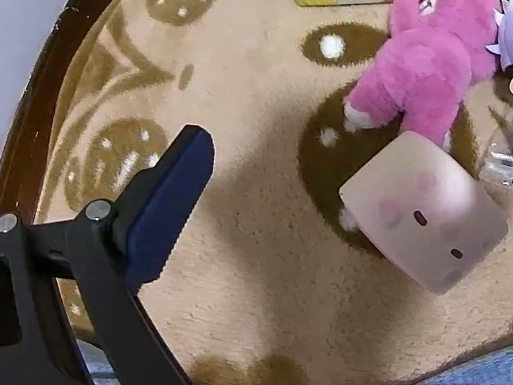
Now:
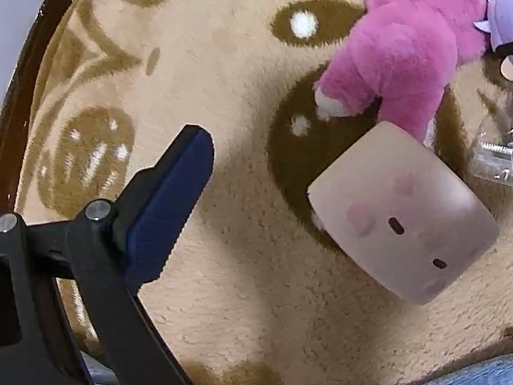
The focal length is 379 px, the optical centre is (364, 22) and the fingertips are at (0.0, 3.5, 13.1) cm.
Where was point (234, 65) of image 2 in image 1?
[267, 82]
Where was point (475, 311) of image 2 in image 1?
[486, 306]
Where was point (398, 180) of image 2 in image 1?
[421, 179]
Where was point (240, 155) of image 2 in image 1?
[272, 163]
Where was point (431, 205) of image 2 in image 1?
[450, 200]
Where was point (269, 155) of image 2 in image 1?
[300, 163]
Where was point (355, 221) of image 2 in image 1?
[384, 215]
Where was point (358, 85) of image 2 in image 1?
[384, 100]
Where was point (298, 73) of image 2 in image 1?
[326, 89]
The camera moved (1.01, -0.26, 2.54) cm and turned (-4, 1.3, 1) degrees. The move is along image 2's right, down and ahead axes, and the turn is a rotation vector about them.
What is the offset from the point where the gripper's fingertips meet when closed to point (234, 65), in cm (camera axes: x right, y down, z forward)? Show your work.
Match in image 1: (267, 82)
Lens distortion: too large to triangulate
Depth by eye ≈ 22.6 cm
Right of the camera ≈ -8.1 cm
Down from the camera ≈ 2.7 cm
Offset = (right, down, depth) - fingertips = (-8.1, 2.7, 22.6) - (0.0, 3.5, 13.1) = (-8.1, -0.8, 9.5) cm
Between the fingers? no
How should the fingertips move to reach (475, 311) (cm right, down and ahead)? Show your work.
Match in image 1: (486, 306)
Lens distortion: large, but it has little effect on this depth
With the camera's turn undone = (486, 306) rotated by (4, -1.3, -1) degrees = (476, 263)
Shift in y = 263 - 311 = -48 px
Pixels from centre = 263 - 22 = 241 px
Depth = (focal length × move down - pixels from centre × move ahead) / shift = (379 × (-0.26) - 241 × 2.54) / (-48) = (-98.54 - 612.14) / (-48) = -710.68 / (-48) = 14.8 cm
Right of the camera ≈ 5.8 cm
Down from the camera ≈ 15.0 cm
Offset = (right, down, depth) - fingertips = (5.8, 15.0, 14.8) - (0.0, 3.5, 13.1) = (5.8, 11.5, 1.7) cm
Between the fingers? no
